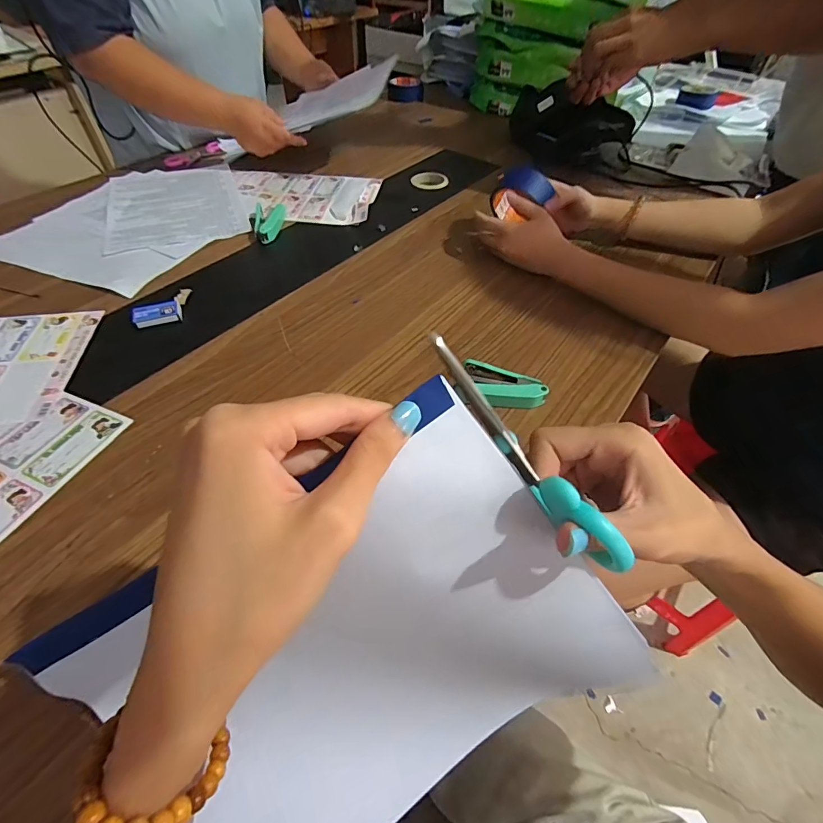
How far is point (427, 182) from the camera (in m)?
0.790
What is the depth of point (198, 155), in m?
0.851
